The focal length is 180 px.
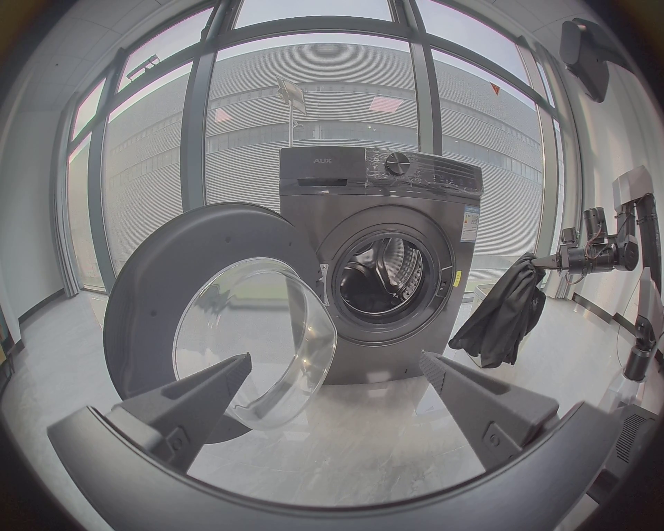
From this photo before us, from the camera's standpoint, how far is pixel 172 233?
16.1cm

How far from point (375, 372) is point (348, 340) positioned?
21.5cm

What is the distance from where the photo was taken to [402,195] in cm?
43.0

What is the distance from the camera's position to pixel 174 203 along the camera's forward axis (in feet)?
2.92

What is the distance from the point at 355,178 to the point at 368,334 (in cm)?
48.2

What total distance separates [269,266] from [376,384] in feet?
2.26

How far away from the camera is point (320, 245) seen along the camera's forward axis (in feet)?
1.56

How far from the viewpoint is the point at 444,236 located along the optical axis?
1.555ft

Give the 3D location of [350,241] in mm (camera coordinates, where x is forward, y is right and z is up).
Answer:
(479, 50, 63)

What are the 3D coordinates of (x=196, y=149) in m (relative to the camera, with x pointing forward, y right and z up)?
(0.851, -0.867, 0.743)

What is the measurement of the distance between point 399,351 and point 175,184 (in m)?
1.52

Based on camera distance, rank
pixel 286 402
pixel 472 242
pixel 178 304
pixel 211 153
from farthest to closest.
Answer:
pixel 211 153 → pixel 472 242 → pixel 286 402 → pixel 178 304

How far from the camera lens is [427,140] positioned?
0.86 meters

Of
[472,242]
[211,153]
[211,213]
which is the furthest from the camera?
[211,153]

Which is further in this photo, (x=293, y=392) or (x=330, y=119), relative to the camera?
(x=330, y=119)

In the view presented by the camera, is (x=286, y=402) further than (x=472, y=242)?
No

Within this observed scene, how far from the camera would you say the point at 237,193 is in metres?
1.04

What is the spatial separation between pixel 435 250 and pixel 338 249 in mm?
294

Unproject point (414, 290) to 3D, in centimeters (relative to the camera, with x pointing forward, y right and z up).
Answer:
(61.6, 30.3, -9.3)

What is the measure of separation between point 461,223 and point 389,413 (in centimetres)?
70.6

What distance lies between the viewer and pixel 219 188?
1.02 m

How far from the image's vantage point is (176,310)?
170 mm

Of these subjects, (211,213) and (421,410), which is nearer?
(211,213)
